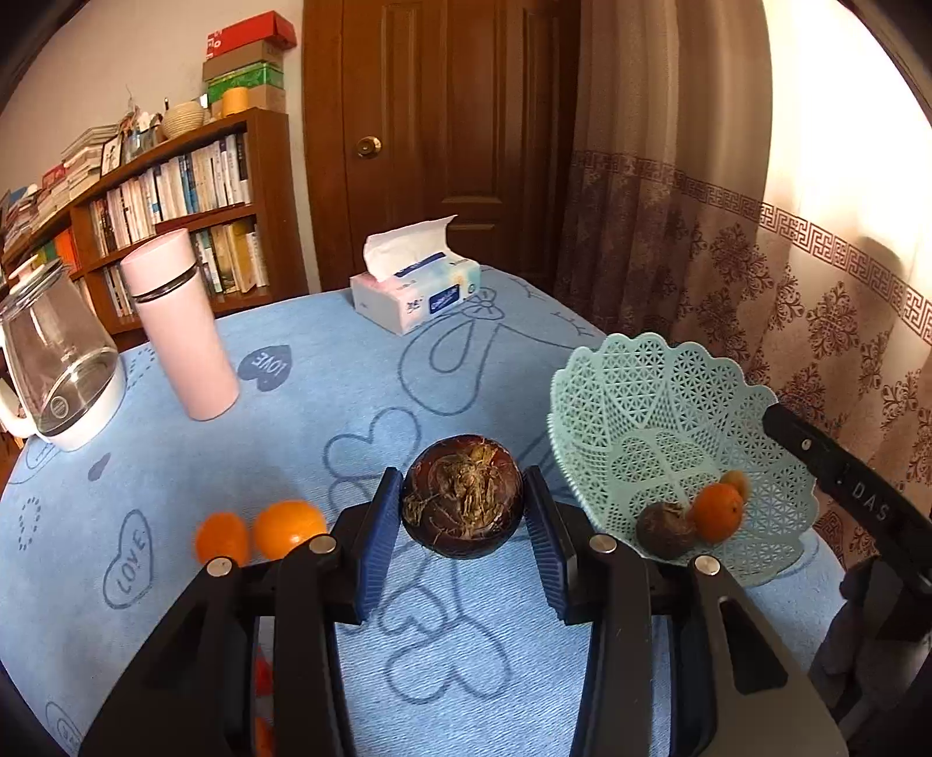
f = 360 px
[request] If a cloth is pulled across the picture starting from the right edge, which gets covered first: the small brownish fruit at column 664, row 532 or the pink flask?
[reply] The small brownish fruit
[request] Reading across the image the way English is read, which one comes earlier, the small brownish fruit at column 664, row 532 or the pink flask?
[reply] The pink flask
